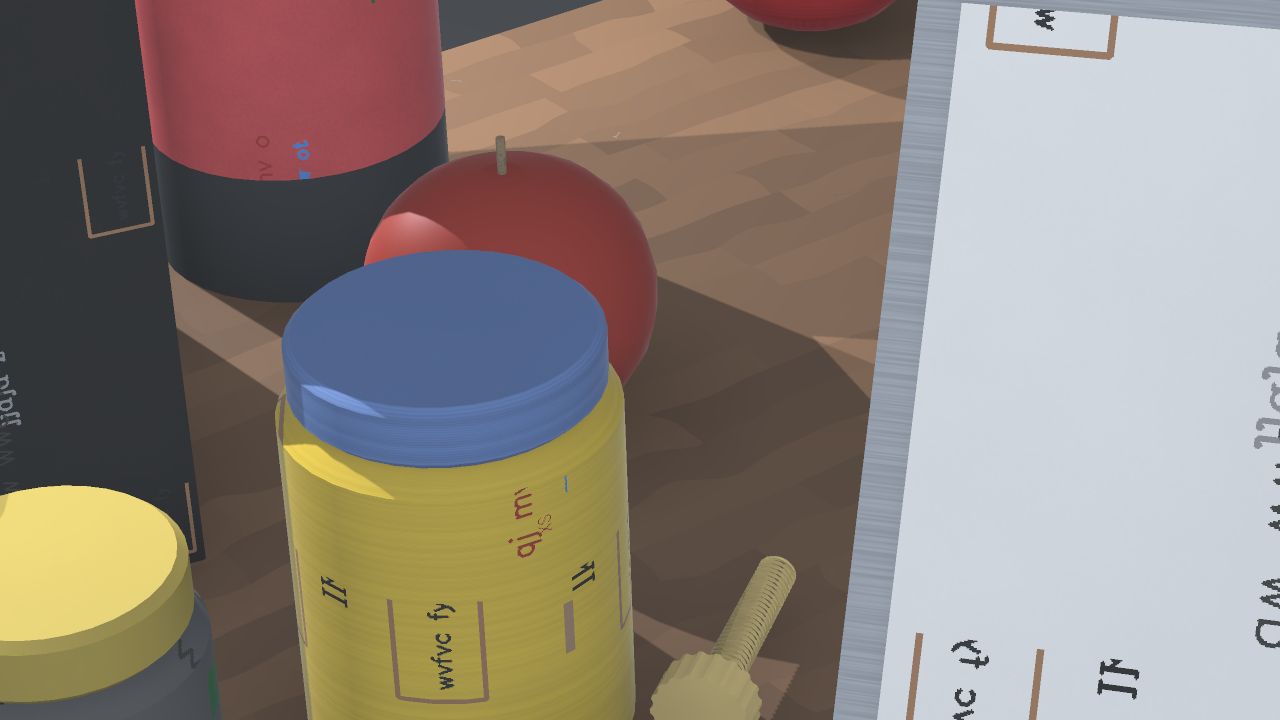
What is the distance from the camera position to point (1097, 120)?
60.6 cm

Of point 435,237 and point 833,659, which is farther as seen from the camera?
point 435,237

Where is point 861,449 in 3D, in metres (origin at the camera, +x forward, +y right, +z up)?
(0.806, 0.059, -0.024)

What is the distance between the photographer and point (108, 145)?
705 mm

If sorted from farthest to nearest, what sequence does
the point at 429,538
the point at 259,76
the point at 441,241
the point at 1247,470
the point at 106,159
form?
the point at 259,76 → the point at 441,241 → the point at 106,159 → the point at 429,538 → the point at 1247,470

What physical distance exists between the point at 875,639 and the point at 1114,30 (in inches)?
5.15

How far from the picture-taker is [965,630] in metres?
0.61

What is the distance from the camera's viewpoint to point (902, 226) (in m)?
0.61

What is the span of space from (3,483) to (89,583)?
0.502 ft

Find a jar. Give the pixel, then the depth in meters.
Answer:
(457, 494), 0.633 meters

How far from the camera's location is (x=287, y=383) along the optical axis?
0.65 m

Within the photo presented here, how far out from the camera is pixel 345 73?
84.8cm

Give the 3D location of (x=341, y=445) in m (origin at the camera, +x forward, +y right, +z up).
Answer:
(0.637, -0.062, -0.018)

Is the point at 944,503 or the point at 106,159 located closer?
the point at 944,503

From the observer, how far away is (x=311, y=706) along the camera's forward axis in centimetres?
68.9

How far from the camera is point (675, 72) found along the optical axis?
1003 mm

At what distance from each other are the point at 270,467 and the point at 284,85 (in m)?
0.11

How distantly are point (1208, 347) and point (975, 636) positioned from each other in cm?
7.4
